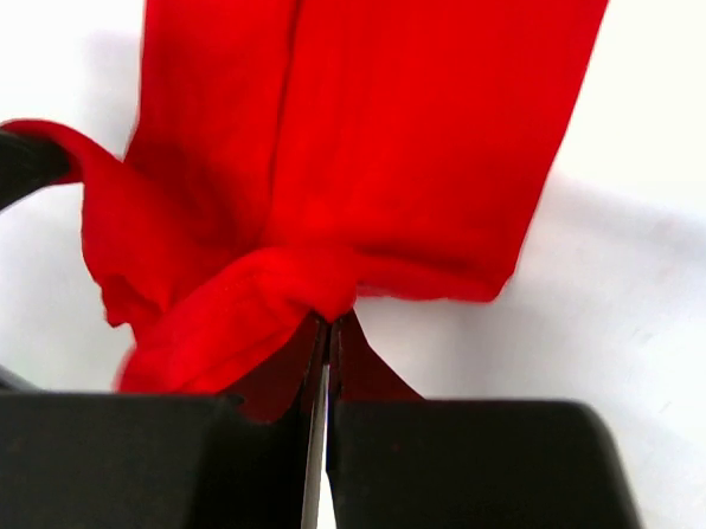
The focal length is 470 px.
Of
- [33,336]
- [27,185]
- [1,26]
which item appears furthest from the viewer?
[33,336]

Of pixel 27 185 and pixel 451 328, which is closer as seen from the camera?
pixel 27 185

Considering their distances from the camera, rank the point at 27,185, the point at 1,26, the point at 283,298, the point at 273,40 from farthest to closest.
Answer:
the point at 1,26
the point at 273,40
the point at 27,185
the point at 283,298

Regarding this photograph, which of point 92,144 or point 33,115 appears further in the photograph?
point 33,115

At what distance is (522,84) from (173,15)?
19.0 centimetres

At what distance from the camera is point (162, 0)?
254 millimetres

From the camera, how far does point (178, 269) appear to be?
238mm

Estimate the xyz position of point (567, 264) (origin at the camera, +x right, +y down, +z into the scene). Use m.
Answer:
(0.102, 0.000, 0.218)

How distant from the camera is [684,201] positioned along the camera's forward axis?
193mm

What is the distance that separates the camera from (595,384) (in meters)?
0.228

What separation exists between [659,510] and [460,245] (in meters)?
0.169

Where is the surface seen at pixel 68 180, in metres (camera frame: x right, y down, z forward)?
(-0.130, -0.038, 0.209)

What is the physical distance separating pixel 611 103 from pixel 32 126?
0.244m

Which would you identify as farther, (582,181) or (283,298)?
(582,181)

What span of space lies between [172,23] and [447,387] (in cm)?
25.5

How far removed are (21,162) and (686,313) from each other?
0.958 ft

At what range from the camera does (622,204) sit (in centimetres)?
20.2

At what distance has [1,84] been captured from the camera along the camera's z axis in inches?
13.37

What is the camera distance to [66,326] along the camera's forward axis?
39.0cm

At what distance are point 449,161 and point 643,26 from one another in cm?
9.2

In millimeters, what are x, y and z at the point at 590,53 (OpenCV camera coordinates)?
(99, -88, 191)

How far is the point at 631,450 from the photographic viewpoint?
0.230 m

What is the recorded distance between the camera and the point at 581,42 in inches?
7.48
